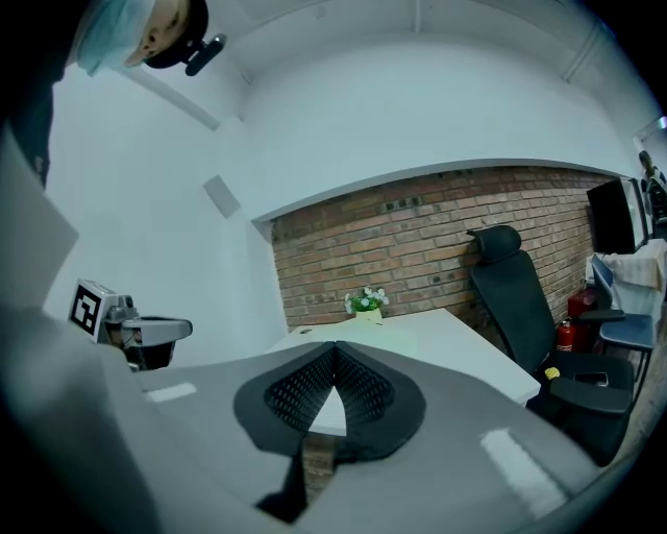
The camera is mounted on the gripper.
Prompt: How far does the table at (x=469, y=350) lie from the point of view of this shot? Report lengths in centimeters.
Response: 33.3 centimeters

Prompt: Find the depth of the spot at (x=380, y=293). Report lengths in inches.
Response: 26.6 inches

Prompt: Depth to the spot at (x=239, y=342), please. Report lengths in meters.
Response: 0.636 meters

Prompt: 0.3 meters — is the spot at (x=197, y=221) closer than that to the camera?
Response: no

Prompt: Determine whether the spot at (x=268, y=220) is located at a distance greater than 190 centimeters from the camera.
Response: no

